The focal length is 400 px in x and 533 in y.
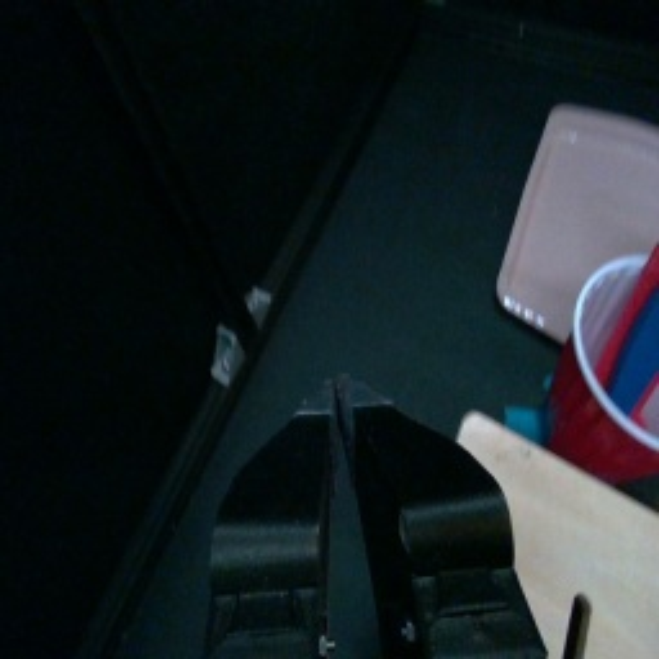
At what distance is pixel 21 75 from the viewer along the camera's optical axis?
0.20 metres

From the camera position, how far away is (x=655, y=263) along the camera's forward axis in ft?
0.92

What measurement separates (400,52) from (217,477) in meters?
0.48

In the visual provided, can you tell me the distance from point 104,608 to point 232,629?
0.35 metres

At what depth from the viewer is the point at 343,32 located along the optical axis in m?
0.45

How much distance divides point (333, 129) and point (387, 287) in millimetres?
172

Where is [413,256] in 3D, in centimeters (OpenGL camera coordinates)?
(9.2, 6.1, -44.5)

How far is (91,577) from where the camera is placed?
329 mm

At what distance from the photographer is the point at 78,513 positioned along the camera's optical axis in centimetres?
30.3

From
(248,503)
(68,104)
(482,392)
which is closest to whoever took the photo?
(248,503)

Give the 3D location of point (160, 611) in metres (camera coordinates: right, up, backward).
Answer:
(-0.148, -0.184, -0.348)

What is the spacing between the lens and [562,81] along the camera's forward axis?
1.661ft

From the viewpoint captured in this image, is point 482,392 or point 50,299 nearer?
point 50,299

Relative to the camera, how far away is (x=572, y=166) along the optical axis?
448 mm

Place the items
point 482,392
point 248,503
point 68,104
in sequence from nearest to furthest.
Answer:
point 248,503
point 68,104
point 482,392

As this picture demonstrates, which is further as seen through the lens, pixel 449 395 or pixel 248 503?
pixel 449 395

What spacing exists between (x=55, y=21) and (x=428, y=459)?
252mm

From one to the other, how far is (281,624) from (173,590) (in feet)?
1.12

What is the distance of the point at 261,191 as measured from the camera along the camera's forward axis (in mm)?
404

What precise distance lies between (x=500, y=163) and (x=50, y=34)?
440 millimetres

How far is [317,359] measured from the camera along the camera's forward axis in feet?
1.36

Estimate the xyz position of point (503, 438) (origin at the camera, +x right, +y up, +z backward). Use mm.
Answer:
(107, -50, -246)

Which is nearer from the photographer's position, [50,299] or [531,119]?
[50,299]
